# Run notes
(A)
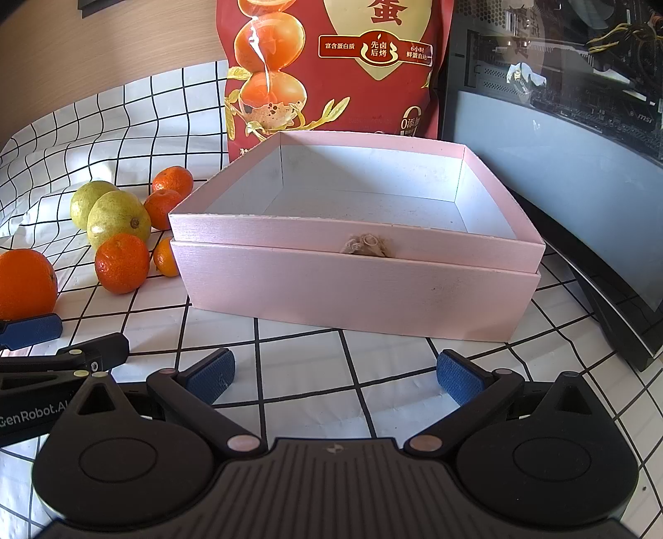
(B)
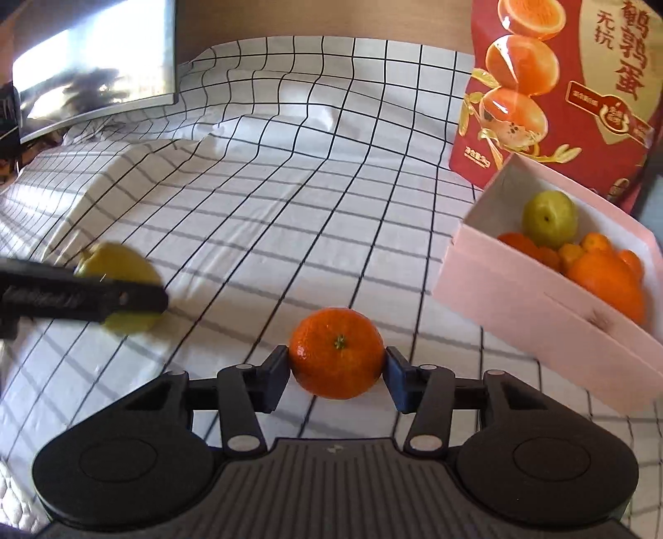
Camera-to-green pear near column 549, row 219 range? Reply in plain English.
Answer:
The green pear near column 549, row 219 sits 23.5 cm from the camera.
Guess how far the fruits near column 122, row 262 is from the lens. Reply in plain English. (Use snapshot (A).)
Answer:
In camera coordinates, the fruits near column 122, row 262 have a depth of 17.9 cm.
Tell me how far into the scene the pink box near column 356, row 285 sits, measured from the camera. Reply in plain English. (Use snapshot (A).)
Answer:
From the look of it, the pink box near column 356, row 285 is 15.2 cm from the camera.
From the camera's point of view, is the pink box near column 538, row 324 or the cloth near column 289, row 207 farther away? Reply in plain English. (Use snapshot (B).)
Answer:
Of the cloth near column 289, row 207 and the pink box near column 538, row 324, the camera is farther from the cloth.
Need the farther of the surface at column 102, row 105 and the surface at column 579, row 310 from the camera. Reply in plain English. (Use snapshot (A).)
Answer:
Of the surface at column 102, row 105 and the surface at column 579, row 310, the more distant from the viewpoint is the surface at column 102, row 105.
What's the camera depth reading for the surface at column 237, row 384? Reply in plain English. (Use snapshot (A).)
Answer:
The surface at column 237, row 384 lies at roughly 14.4 cm from the camera.
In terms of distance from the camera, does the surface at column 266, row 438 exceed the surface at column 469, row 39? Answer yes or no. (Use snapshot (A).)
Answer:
no
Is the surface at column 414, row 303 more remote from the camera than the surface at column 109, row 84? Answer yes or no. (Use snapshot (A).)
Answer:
no
